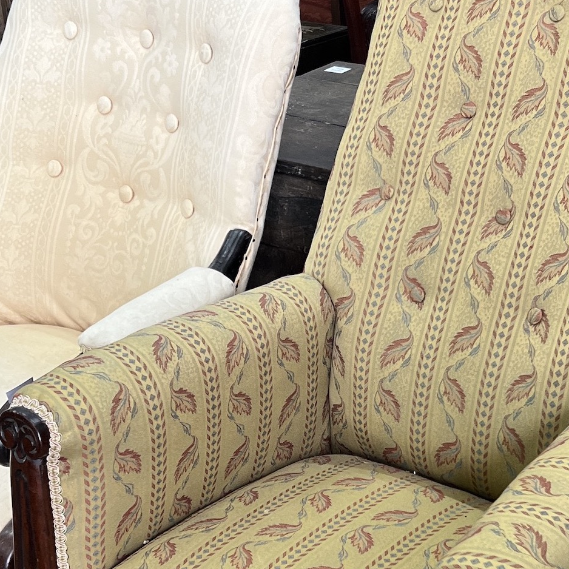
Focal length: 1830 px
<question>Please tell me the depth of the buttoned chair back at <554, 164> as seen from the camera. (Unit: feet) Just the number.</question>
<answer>7.1</answer>
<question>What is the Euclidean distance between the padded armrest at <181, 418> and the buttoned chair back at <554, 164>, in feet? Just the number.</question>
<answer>1.8</answer>
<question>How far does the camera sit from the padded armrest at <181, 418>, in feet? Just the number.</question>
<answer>7.1</answer>
